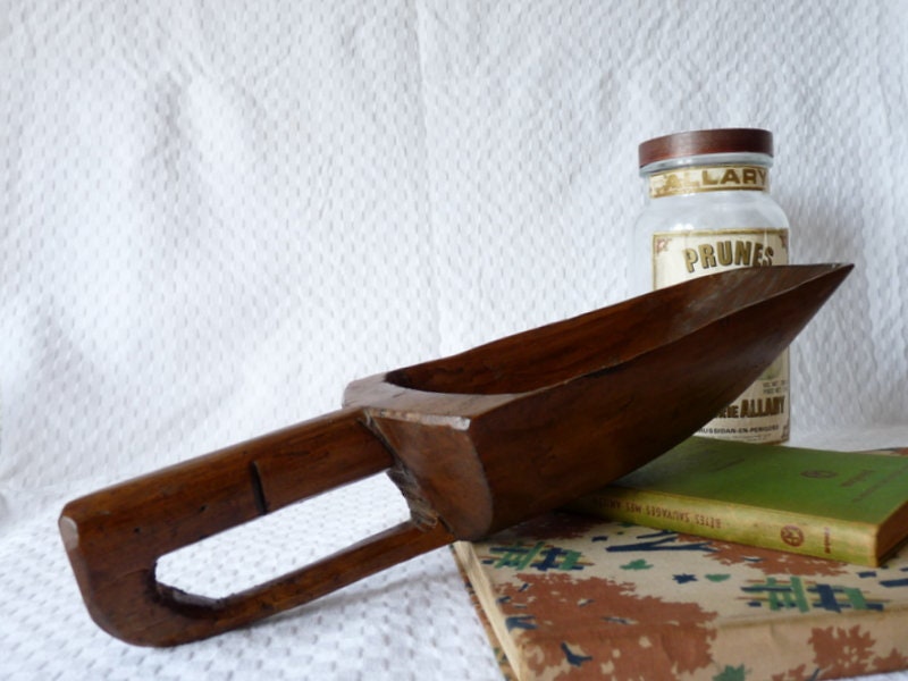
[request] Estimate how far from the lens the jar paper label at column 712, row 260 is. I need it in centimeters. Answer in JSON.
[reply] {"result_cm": 86.9}
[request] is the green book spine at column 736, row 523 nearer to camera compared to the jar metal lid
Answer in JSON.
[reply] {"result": true}
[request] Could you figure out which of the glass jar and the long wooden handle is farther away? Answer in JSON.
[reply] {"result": "glass jar"}
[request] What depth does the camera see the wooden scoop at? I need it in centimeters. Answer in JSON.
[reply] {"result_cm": 65.2}
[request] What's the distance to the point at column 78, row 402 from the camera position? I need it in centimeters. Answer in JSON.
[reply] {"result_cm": 106.5}
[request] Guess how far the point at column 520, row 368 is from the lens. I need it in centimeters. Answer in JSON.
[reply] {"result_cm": 81.6}
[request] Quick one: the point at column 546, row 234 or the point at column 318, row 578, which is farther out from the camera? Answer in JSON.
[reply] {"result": "point at column 546, row 234"}
